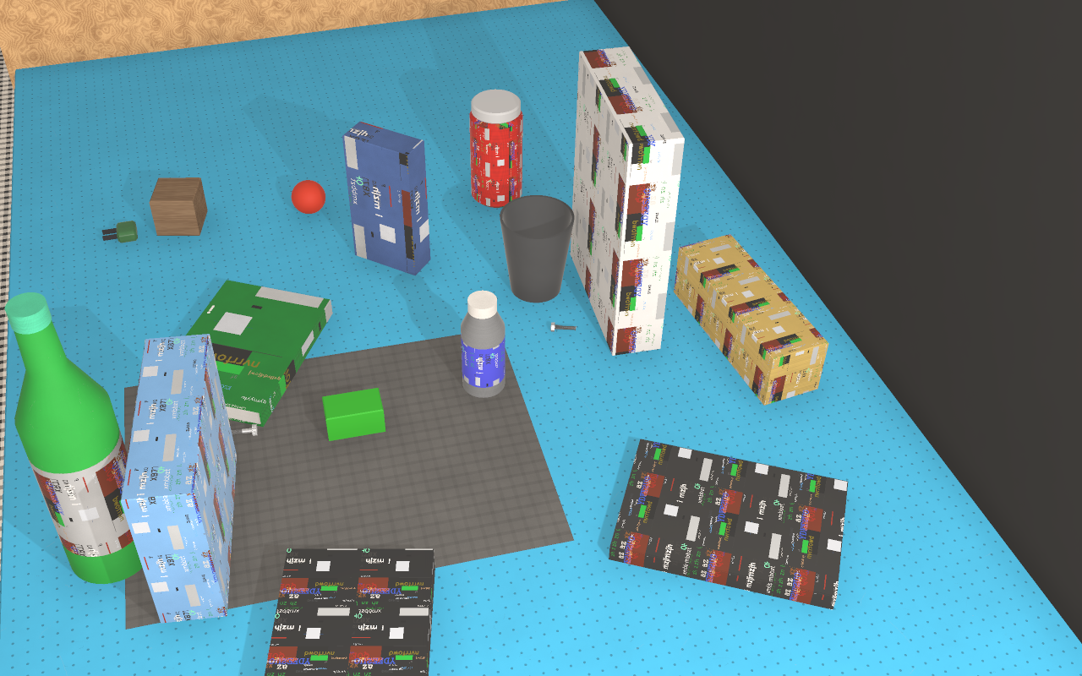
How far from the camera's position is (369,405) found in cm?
121.5

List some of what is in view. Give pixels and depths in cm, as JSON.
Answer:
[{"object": "cube", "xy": [178, 206], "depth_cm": 144.6}, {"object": "bottle", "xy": [72, 448], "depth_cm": 96.8}]

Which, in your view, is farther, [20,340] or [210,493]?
[210,493]

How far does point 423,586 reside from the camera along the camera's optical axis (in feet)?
3.446

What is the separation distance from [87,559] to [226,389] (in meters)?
0.247

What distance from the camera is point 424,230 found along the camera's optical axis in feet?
4.622

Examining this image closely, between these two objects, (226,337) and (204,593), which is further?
(226,337)

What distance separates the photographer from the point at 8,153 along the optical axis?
2.918 m

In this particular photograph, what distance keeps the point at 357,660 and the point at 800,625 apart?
0.392m

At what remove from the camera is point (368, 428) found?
48.11 inches

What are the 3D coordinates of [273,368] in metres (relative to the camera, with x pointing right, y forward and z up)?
(-0.286, 1.270, -0.033)

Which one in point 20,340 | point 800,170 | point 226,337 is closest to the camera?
point 20,340

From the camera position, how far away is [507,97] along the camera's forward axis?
146.7 centimetres

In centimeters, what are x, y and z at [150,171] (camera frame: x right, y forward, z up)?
(-52.0, 158.0, 22.1)

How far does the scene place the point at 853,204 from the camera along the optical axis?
4.244 ft

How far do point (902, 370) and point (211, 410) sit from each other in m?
0.707

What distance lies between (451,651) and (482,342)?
1.067 feet

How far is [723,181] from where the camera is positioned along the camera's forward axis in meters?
1.589
